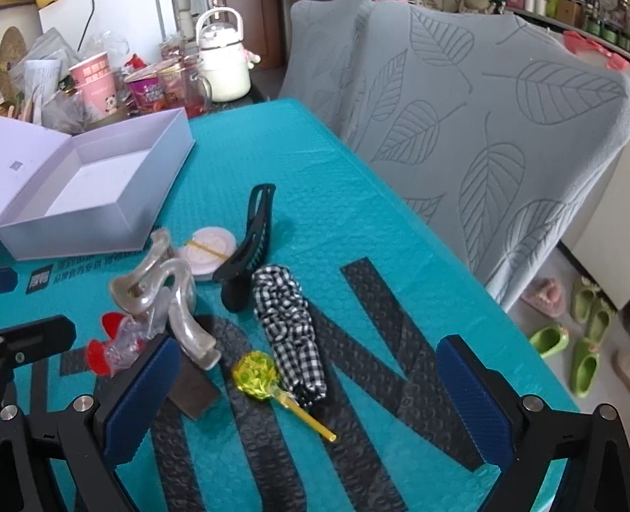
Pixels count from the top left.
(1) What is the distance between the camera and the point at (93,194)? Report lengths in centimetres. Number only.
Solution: 33.8
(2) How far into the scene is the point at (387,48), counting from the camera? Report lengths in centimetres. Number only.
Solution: 40.8
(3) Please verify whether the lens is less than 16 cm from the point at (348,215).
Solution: No.
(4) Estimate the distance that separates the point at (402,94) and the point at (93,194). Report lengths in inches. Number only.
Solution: 18.6
